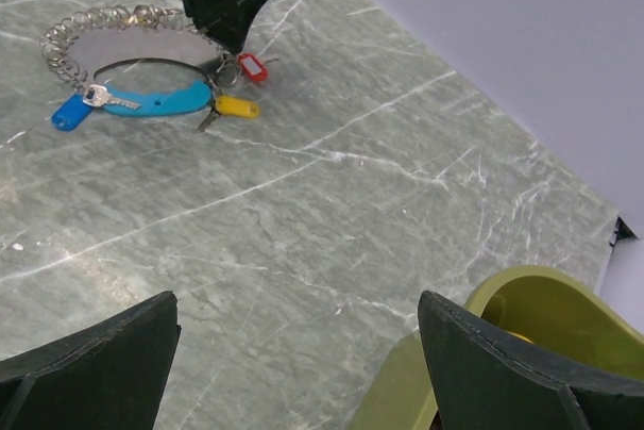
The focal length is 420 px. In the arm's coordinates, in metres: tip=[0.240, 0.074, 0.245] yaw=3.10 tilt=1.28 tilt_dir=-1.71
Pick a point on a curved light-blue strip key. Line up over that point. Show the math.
Curved light-blue strip key: pixel (191, 99)
Where the gripper would land: (225, 373)
Offset right in the picture ≈ -0.060 m
Offset up in the picture ≈ 0.286 m
Picture right, in the arm's axes = (cos(yaw), sin(yaw)) = (cos(3.10), sin(3.10)) = (-0.999, 0.042)
Picture up, in the arm's axes = (-sin(yaw), cos(yaw)) = (-0.042, -0.999)
Move = offset right · picture right + offset up · picture up = -0.060 · (-0.999, 0.042) + 0.286 · (-0.042, -0.999) = (0.048, -0.288) m
New position = tip + move = (0.240, 0.074) + (0.048, -0.288) = (0.288, -0.214) m
Distance to move = √(0.048² + (-0.288)²) = 0.292 m
Lined up already (within 0.02 m)? 0.292 ≥ 0.02, so no
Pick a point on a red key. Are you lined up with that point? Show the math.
Red key: pixel (253, 67)
Where the gripper would land: (225, 373)
Offset right in the picture ≈ 0.004 m
Offset up in the picture ≈ 0.353 m
Picture right, in the arm's axes = (cos(yaw), sin(yaw)) = (cos(3.10), sin(3.10)) = (-0.999, 0.042)
Picture up, in the arm's axes = (-sin(yaw), cos(yaw)) = (-0.042, -0.999)
Move = offset right · picture right + offset up · picture up = 0.004 · (-0.999, 0.042) + 0.353 · (-0.042, -0.999) = (-0.019, -0.352) m
New position = tip + move = (0.240, 0.074) + (-0.019, -0.352) = (0.221, -0.278) m
Distance to move = √((-0.019)² + (-0.352)²) = 0.353 m
Lined up (within 0.02 m)? 0.353 ≥ 0.02, so no
